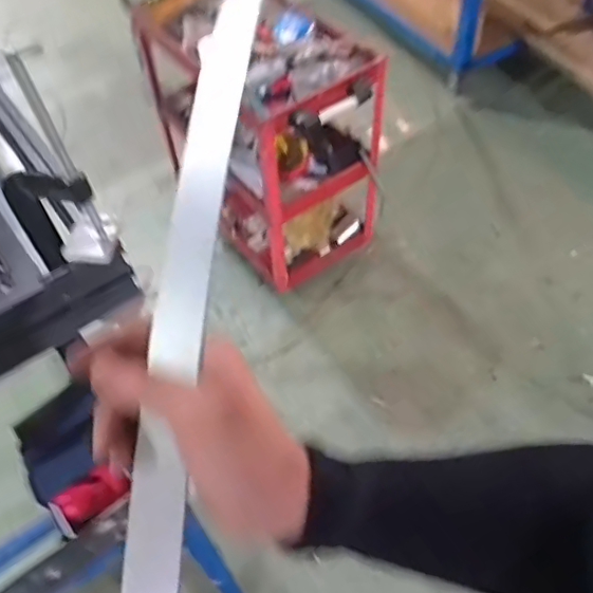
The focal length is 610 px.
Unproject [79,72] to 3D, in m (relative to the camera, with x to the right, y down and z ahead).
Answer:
(-0.921, -0.953, 2.530)

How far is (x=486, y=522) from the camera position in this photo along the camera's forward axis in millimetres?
375

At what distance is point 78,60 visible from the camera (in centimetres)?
250.4

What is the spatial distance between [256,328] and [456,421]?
61.7 cm

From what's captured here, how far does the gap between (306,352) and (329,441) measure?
0.257m

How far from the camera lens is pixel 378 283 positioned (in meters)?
1.843

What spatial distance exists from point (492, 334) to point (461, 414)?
0.951 feet

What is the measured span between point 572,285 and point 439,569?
5.364 feet

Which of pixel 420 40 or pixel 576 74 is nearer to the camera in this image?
pixel 576 74

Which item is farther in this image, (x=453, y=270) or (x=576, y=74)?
(x=576, y=74)

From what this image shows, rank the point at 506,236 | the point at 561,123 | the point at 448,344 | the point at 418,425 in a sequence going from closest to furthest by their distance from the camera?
1. the point at 418,425
2. the point at 448,344
3. the point at 506,236
4. the point at 561,123

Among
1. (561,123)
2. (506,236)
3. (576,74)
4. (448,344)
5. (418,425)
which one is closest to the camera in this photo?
(418,425)

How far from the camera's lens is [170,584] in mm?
277

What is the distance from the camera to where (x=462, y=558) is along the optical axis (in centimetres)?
38.3

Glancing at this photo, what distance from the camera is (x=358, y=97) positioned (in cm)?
144.2

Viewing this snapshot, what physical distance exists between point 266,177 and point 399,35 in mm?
1560

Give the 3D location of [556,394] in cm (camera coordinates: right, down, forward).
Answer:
(68.0, 25.8, 162.8)

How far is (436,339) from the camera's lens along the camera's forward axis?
1.782 meters

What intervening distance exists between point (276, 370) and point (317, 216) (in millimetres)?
498

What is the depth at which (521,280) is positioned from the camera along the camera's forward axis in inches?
72.74

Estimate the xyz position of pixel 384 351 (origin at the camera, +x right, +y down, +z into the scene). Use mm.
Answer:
(258, 163, 1807)

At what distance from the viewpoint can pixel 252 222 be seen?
79.31 inches
